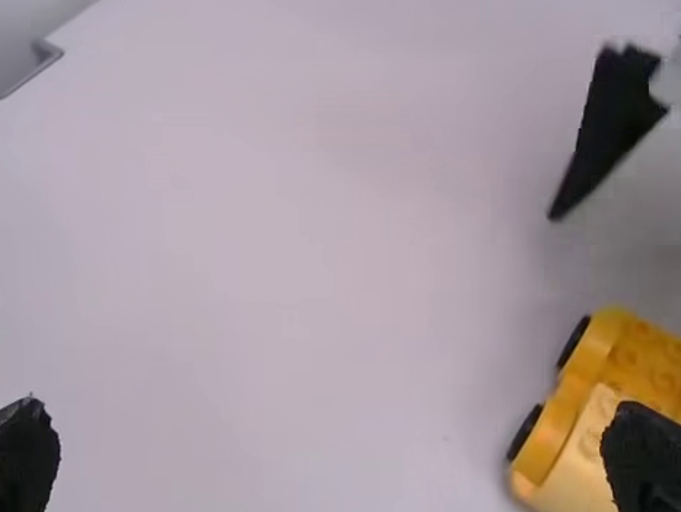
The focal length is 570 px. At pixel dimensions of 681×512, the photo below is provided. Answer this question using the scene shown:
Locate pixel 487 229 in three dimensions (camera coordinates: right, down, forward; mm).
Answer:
(78, -14, 305)

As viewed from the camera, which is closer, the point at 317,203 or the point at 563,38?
the point at 317,203

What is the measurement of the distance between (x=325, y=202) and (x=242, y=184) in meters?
0.051

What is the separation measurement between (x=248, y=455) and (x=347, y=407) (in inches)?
1.88

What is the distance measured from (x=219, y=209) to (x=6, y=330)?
0.415ft

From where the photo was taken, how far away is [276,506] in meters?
0.238

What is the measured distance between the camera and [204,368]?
272 mm

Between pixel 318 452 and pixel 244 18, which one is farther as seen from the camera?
pixel 244 18

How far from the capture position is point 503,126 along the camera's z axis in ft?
1.130

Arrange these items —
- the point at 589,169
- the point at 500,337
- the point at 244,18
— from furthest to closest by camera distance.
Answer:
the point at 244,18
the point at 500,337
the point at 589,169

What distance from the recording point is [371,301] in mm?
287

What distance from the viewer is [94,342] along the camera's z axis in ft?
0.927

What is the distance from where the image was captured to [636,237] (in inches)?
11.75

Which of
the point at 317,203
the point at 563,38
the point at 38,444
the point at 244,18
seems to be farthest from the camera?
the point at 244,18

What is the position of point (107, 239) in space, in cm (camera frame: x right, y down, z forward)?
(-13.1, -0.9, 31.6)

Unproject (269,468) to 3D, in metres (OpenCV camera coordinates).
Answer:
(-0.031, 0.091, 0.246)

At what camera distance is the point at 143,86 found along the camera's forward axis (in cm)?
38.5

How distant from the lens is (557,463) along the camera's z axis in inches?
8.27

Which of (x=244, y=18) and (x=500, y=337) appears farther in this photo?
(x=244, y=18)

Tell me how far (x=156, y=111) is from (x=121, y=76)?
1.98 inches

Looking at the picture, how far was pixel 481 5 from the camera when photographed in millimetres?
410

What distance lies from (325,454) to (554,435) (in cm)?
9.4

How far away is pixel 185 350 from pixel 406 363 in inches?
4.17
